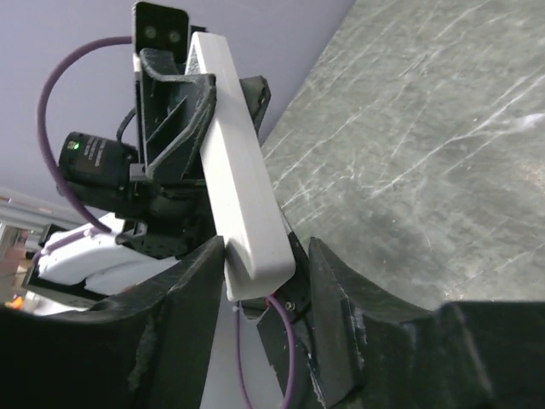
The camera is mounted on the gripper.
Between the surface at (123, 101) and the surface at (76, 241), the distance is 28 cm.
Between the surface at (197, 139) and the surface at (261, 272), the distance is 8 cm.
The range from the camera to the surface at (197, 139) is 18 cm.
